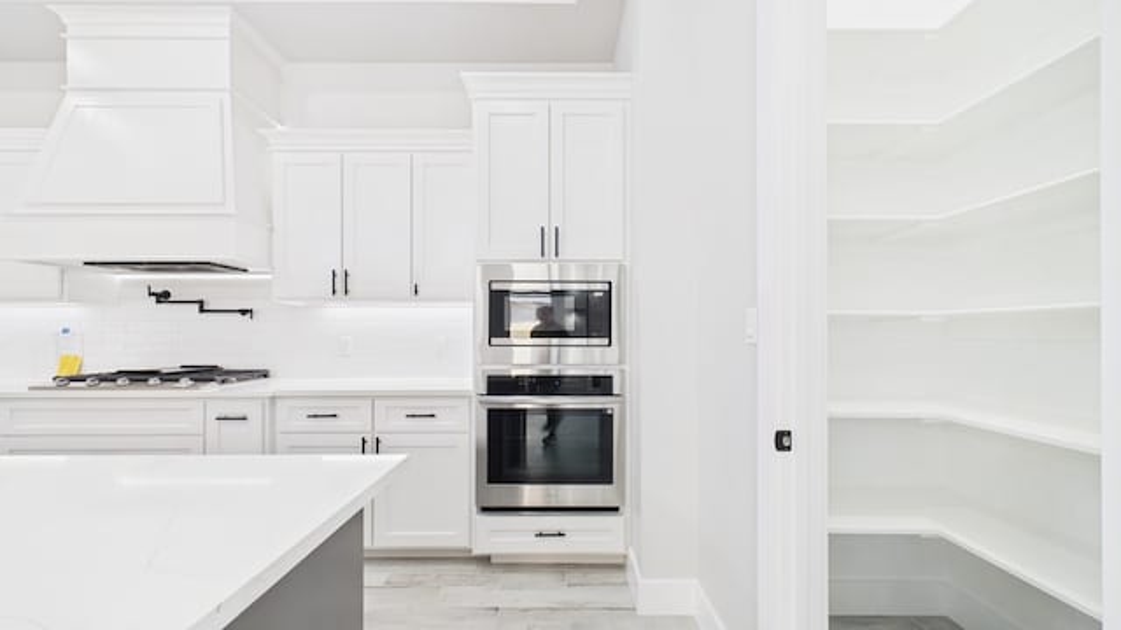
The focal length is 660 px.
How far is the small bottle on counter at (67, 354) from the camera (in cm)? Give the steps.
Opposite edges: (69, 326), (66, 377)
Physical size ≈ 28.8 cm
Size in the image = sqrt((69 - 66)^2 + (377 - 326)^2) = 51 px
Depth = focal length * physical size / size in the image = 660 * 28.8 / 51 = 372.7 cm
